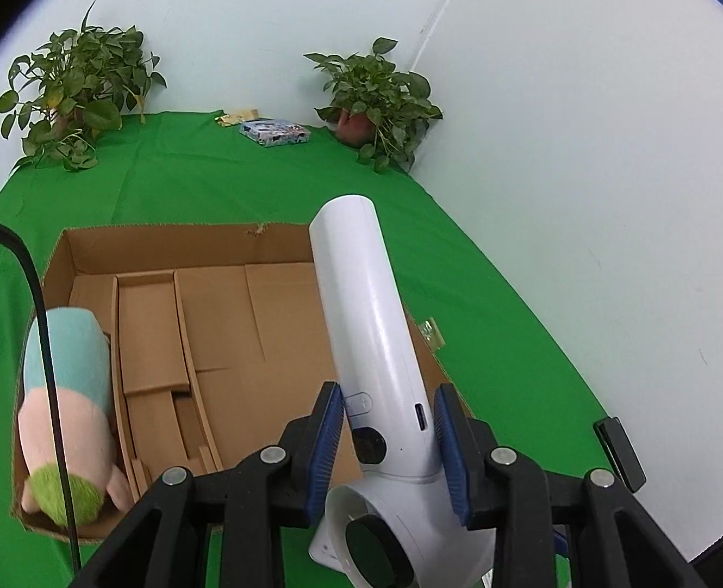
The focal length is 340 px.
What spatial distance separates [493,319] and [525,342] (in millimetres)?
85

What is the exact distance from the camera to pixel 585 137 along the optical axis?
0.55m

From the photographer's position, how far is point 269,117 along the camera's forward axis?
1.00 metres

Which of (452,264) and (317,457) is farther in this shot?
(452,264)

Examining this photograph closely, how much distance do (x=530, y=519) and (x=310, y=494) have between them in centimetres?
5.0

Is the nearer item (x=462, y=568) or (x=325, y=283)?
(x=462, y=568)

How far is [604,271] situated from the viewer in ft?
1.81

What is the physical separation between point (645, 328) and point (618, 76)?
53.5cm

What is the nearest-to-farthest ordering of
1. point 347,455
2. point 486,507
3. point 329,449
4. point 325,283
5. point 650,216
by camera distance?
1. point 486,507
2. point 329,449
3. point 325,283
4. point 347,455
5. point 650,216

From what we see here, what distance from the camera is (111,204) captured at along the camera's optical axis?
1.537 feet

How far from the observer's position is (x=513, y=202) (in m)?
0.74

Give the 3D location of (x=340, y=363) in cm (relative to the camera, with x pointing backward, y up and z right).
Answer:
(-12.0, -2.5, -0.8)

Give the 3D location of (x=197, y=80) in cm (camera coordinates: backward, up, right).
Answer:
(-79.8, 66.2, -52.7)

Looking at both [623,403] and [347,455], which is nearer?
[347,455]

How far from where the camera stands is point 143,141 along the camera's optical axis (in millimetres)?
658

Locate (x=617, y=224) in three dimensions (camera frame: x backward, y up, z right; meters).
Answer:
(-0.516, 0.143, 0.507)

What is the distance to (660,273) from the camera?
442 millimetres

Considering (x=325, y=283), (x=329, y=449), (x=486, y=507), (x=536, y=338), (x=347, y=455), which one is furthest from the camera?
(x=536, y=338)

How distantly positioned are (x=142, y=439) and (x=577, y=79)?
0.96 m

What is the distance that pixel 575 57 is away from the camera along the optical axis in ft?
1.67

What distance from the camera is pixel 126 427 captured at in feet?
0.72

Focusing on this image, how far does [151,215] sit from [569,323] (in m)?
0.86

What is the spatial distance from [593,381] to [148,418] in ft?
2.53
